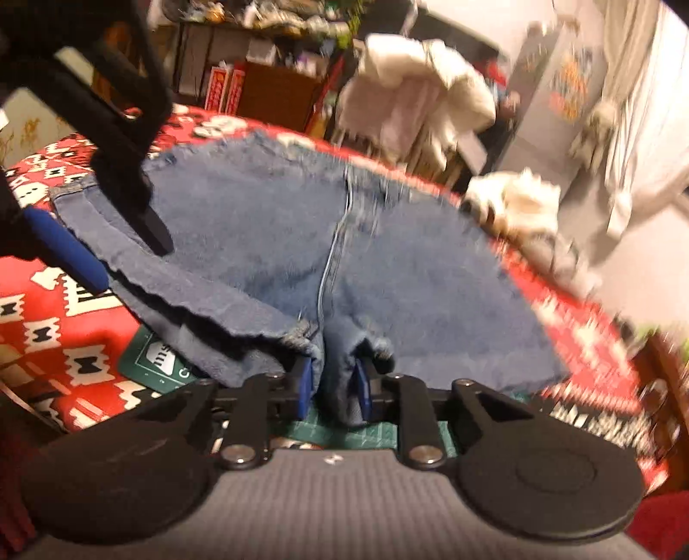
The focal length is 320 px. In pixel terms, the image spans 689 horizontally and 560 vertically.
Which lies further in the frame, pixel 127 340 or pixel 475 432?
pixel 127 340

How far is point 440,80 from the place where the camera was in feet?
2.80

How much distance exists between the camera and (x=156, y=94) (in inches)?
3.22

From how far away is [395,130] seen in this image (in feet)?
3.42

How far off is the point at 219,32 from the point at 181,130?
213.4 cm

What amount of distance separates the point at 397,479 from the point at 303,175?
359 millimetres

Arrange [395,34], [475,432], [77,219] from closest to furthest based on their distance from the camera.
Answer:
[475,432]
[77,219]
[395,34]

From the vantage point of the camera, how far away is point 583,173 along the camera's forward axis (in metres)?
1.42

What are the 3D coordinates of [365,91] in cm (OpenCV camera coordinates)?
(11.8, -68.3, 99.3)

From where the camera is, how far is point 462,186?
178.9 centimetres

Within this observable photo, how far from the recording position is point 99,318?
164 millimetres

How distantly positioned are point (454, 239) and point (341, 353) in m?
0.29

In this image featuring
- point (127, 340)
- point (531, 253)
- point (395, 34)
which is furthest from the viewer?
point (395, 34)

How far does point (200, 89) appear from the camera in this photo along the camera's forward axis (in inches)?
78.80

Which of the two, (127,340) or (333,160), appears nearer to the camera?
(127,340)

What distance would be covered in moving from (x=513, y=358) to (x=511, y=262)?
229 mm

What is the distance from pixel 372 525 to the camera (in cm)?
3.8

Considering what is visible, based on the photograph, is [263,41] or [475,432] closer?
[475,432]

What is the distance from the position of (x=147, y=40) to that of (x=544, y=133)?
1.93m

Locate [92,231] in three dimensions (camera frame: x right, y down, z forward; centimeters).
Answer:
(-19.1, -4.1, 20.0)

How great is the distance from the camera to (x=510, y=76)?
1.55 m

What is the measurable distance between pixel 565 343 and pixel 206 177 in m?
0.46

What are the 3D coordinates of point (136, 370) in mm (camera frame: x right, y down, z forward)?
(-110, 49, 152)
